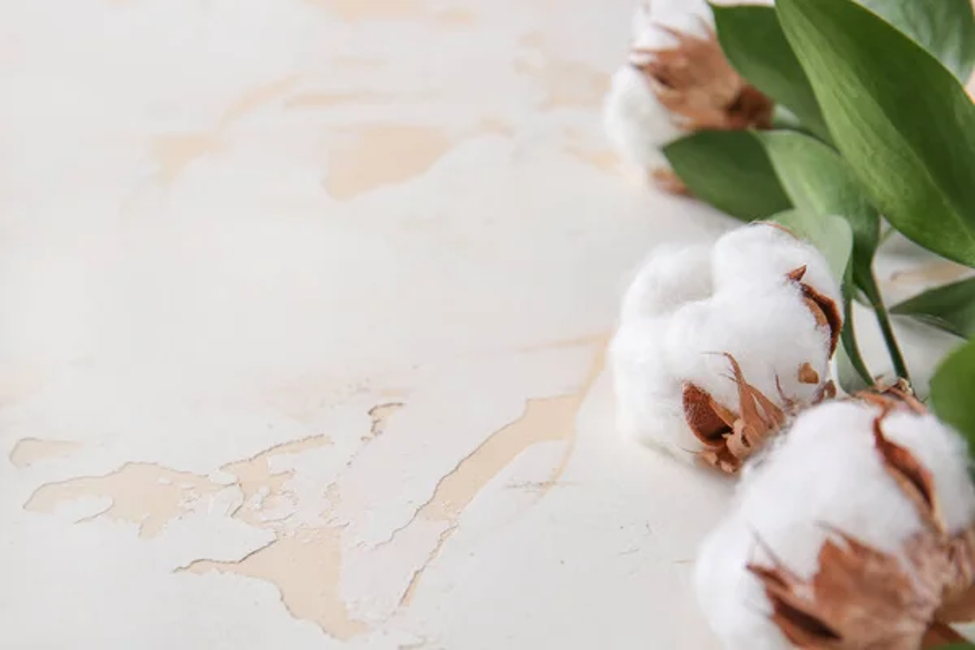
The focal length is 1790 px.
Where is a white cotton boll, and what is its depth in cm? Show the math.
Position in the image: (647, 342)
Edge pixels: (644, 444), (668, 244)
Apparent size = √((668 - 644)² + (444 - 244)²) = 201 px
Physical size ≈ 4.3 cm
Distance from the camera = focal length × physical size / apparent size = 1790 × 4.3 / 201 = 38.3 cm
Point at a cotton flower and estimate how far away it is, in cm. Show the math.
Position in the image: (723, 345)
Edge pixels: (632, 436), (814, 251)
Apparent size = √((814 - 632)² + (436 - 251)²) = 260 px
Physical size ≈ 5.2 cm
Distance from the camera = focal length × physical size / apparent size = 1790 × 5.2 / 260 = 35.8 cm
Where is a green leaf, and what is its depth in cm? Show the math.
Position in the image: (840, 267)
Edge pixels: (814, 213), (862, 389)
Apparent size = √((862 - 814)² + (389 - 213)²) = 182 px
Physical size ≈ 3.8 cm
Distance from the camera = focal length × physical size / apparent size = 1790 × 3.8 / 182 = 37.4 cm
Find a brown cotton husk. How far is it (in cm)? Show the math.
Position in the image: (704, 85)
Edge pixels: (637, 49), (769, 127)
Apparent size = √((769 - 637)² + (127 - 49)²) = 153 px
Physical size ≈ 4.0 cm
Distance from the camera = focal length × physical size / apparent size = 1790 × 4.0 / 153 = 46.8 cm
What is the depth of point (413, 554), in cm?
36.2
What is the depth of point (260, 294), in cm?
44.0
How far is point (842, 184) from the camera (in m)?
0.407
